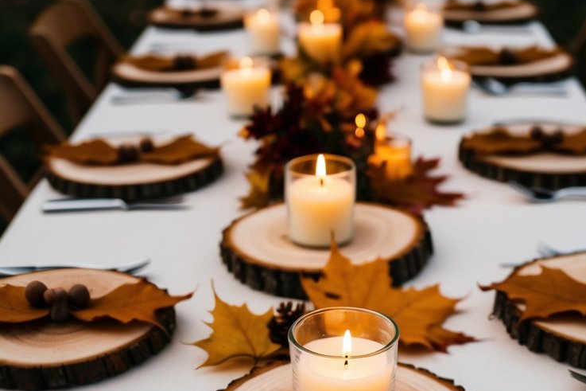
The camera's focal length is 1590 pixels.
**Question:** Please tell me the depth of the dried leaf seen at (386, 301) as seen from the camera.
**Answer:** 141.0 centimetres

